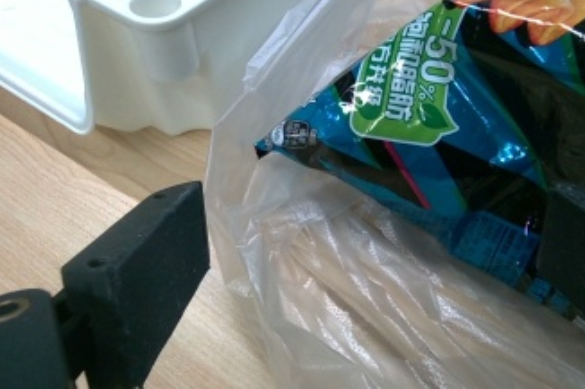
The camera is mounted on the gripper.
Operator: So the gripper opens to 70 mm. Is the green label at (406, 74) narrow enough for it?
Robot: yes
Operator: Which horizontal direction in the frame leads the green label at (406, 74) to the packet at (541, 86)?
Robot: right
